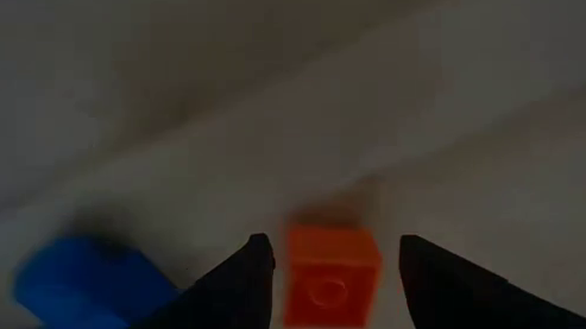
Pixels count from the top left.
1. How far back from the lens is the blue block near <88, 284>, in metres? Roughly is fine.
about 0.12 metres
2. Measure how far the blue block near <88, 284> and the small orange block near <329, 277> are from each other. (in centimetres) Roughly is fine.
about 8 centimetres
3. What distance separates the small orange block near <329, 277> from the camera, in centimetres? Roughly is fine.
about 12 centimetres
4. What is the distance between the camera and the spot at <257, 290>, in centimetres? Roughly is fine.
about 8 centimetres
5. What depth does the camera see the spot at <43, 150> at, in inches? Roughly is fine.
about 5 inches
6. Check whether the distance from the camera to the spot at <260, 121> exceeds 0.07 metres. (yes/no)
yes
